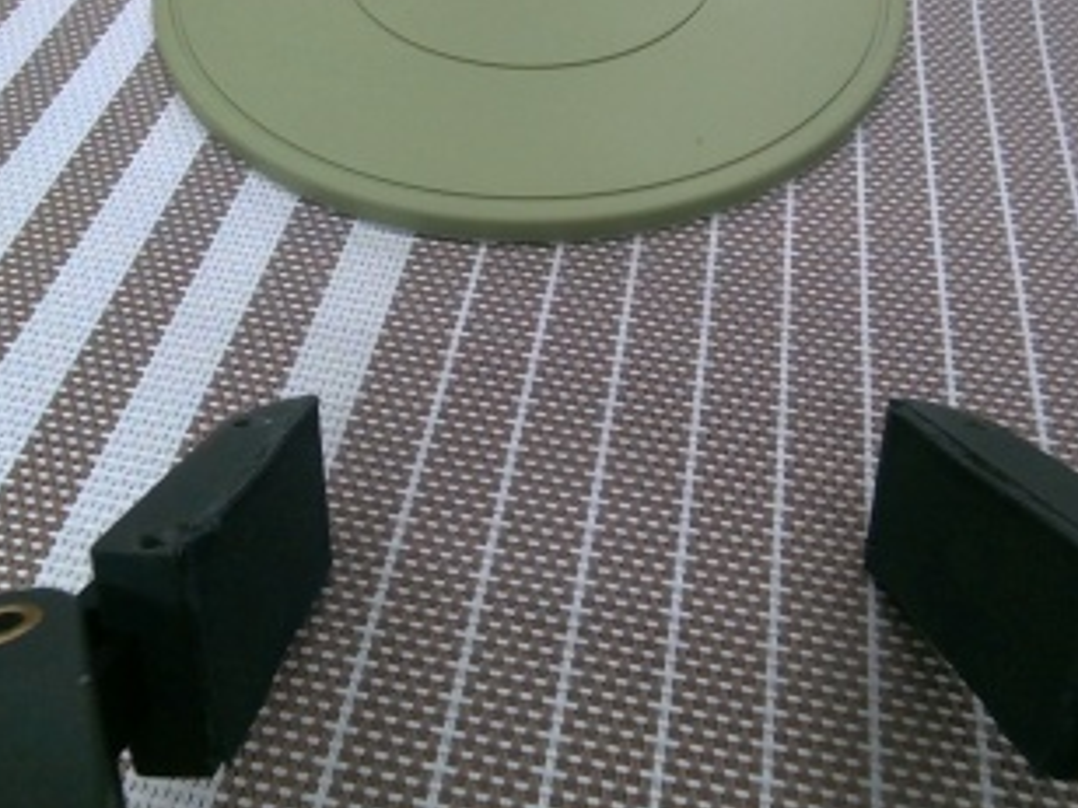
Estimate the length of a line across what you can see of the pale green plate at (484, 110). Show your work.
True size ≈ 12.5 cm
Opposite edges: (194, 110), (866, 110)
Size in pixels = 866 - 194 = 672 px
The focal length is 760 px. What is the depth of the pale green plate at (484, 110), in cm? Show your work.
Depth = focal length · true size / size in pixels = 760 · 12.5 / 672 = 14.1 cm
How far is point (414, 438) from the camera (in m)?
0.112
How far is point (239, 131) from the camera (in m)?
0.137
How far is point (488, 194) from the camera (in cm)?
13.0
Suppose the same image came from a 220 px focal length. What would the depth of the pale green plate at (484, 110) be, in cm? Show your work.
Depth = focal length · true size / size in pixels = 220 · 12.5 / 672 = 4.1 cm
